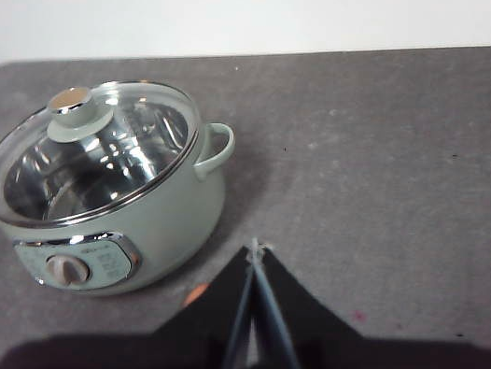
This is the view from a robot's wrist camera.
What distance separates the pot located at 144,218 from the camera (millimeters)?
The depth is 396mm.

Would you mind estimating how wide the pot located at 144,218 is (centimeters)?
That'd be about 22.0cm.

